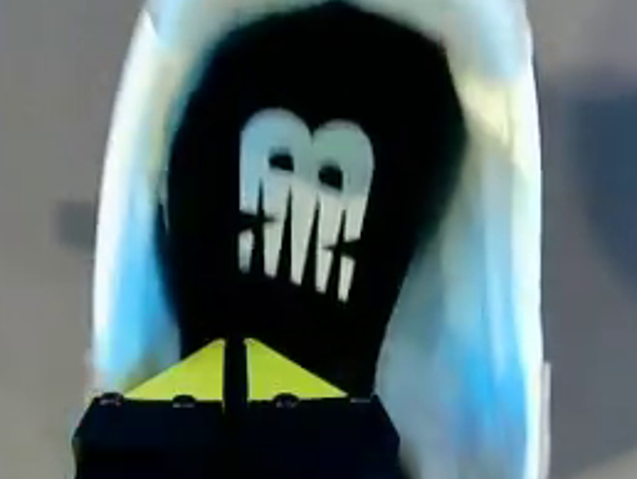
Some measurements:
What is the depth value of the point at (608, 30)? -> Around 163 millimeters.
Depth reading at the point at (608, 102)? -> Around 170 millimeters.
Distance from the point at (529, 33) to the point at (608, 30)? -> Around 36 millimeters.
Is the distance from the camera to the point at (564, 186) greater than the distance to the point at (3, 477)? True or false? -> False.
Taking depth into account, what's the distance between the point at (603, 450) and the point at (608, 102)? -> Around 162 millimeters.
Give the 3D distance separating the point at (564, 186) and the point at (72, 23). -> Around 187 millimeters.
